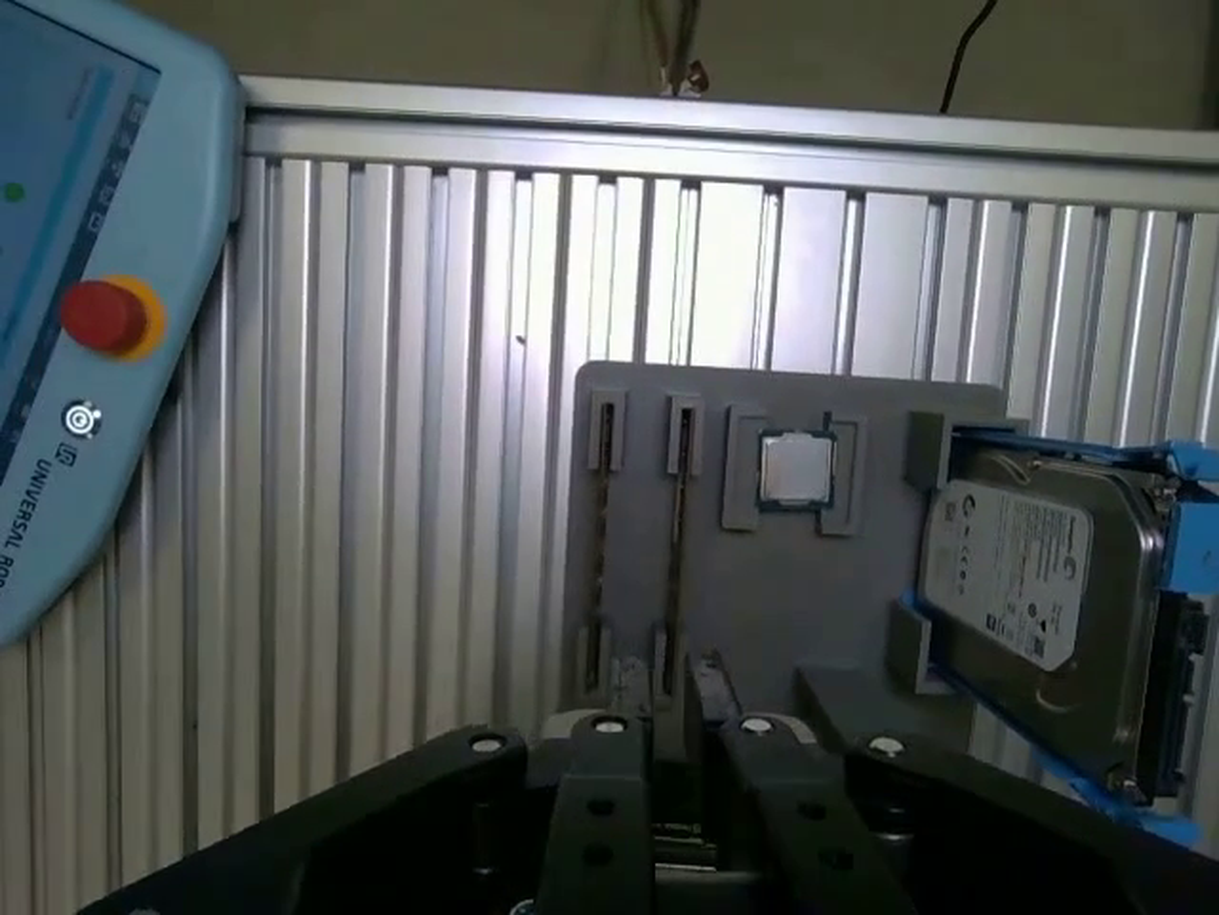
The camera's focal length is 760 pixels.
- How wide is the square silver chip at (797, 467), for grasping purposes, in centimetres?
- 3.4cm
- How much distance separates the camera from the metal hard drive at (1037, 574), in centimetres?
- 26.8cm
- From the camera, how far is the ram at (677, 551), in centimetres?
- 36.2cm
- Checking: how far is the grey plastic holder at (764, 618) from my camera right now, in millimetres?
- 368mm
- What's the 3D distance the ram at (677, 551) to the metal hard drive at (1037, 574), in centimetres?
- 15.3cm
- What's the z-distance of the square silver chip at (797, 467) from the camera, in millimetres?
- 349mm
